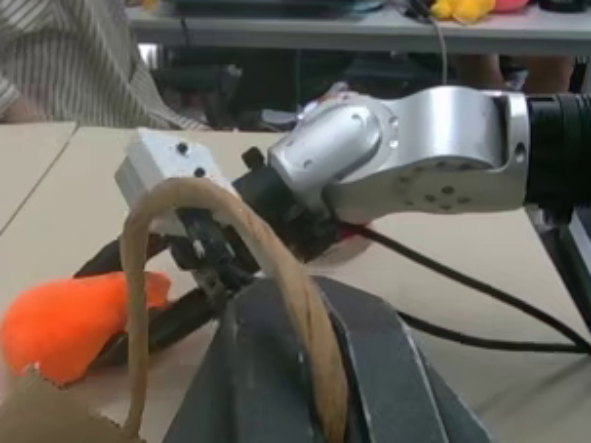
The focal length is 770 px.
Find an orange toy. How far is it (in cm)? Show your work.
Pixel: (61, 322)
Edge pixels: (58, 282), (71, 381)
Size in pixels = √((71 - 58)² + (381 - 282)²) = 100 px
True size ≈ 5.6 cm
Depth = focal length × true size / size in pixels = 770 × 5.6 / 100 = 43.1 cm
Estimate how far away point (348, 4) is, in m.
1.12
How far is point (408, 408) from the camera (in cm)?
6.6
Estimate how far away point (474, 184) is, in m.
0.38
